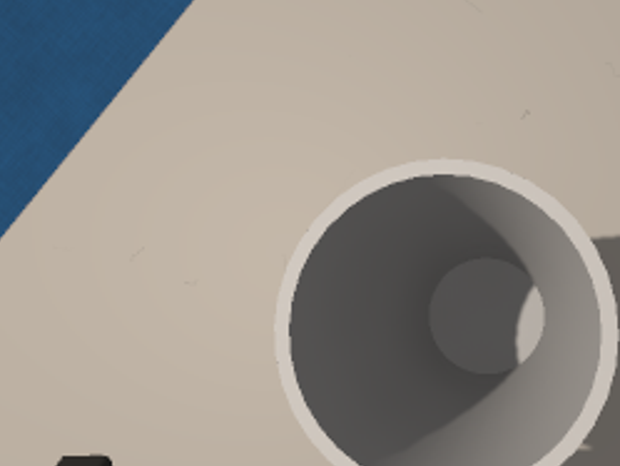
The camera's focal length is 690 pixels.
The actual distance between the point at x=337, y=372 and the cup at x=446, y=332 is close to 9.0 cm.
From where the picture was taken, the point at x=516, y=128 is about 23.5 cm away.
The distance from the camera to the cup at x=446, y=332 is 23.3 cm.
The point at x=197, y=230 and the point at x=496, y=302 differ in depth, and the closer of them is the point at x=496, y=302.
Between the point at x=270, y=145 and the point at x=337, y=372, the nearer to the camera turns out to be the point at x=337, y=372.
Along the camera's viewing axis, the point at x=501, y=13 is 24.1 cm out.
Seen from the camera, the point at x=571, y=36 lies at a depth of 23.2 cm.
